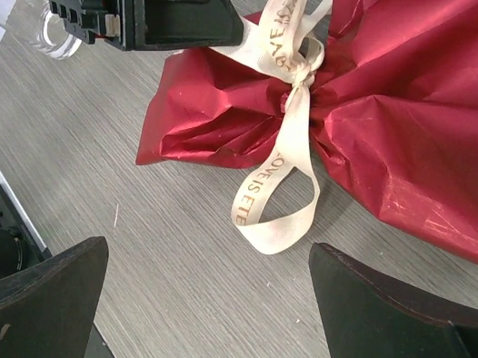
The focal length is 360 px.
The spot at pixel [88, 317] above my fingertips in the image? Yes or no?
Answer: No.
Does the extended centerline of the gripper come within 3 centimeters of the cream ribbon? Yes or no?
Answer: no
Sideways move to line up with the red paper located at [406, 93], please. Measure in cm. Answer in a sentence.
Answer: Relative to the jaws, the side-to-side position of the red paper is 10.6 centimeters to the right.
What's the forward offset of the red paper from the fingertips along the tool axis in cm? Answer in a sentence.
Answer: The axial distance from the jaws to the red paper is 8.7 centimeters.
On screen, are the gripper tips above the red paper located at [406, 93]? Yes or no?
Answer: No.
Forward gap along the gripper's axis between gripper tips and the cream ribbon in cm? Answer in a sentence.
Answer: The gripper's remaining advance to be level with the cream ribbon is 12.7 centimeters.
